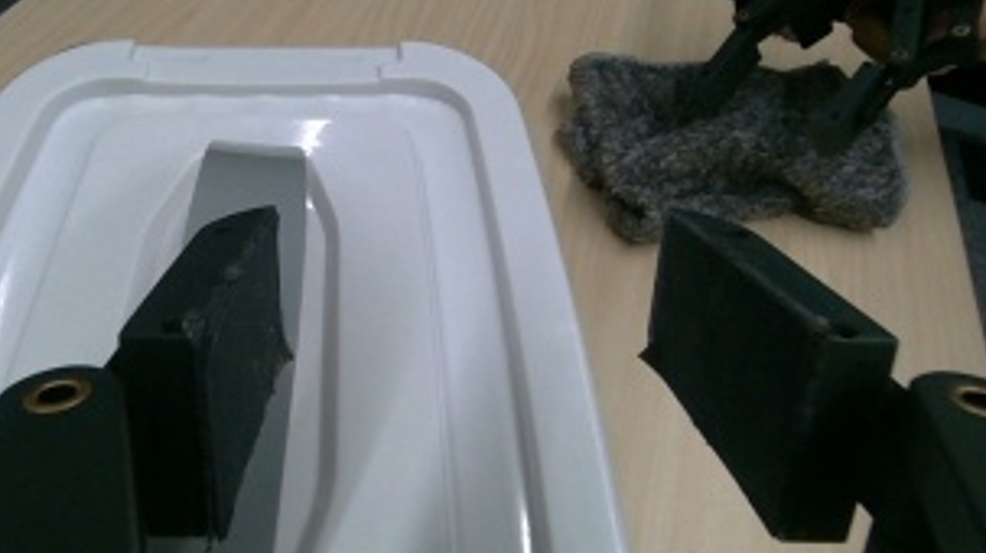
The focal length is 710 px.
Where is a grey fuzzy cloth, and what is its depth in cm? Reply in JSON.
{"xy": [733, 167], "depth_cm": 36.3}
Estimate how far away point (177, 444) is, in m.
0.07
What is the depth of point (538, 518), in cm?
14.7
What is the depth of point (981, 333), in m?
0.34
